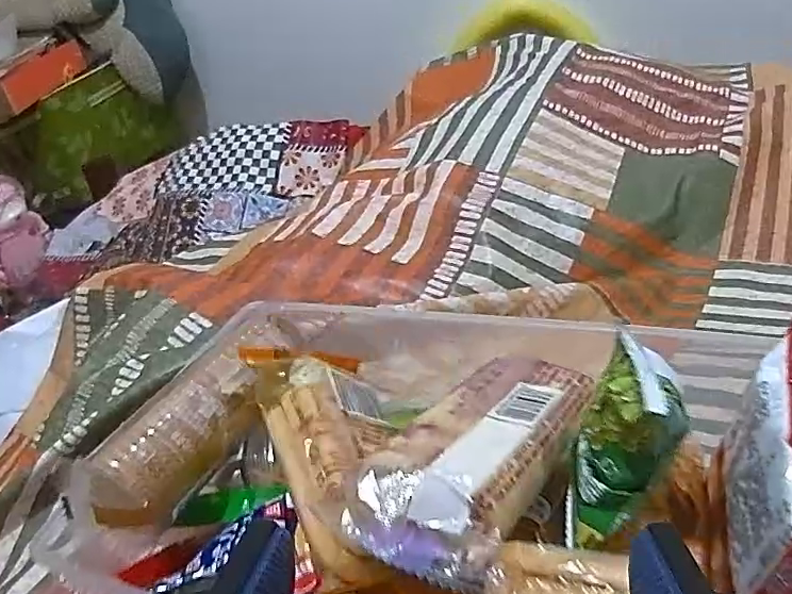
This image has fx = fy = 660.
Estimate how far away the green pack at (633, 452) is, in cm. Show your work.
True span ≈ 2.7 cm
Opposite edges: (578, 431), (669, 466)
Span in pixels = √((669 - 578)² + (466 - 431)²) = 97 px
Distance = focal length × true span / span in pixels = 660 × 2.7 / 97 = 18.4 cm
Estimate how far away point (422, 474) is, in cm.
16.7
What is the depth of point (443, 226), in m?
0.493
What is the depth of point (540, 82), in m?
0.580
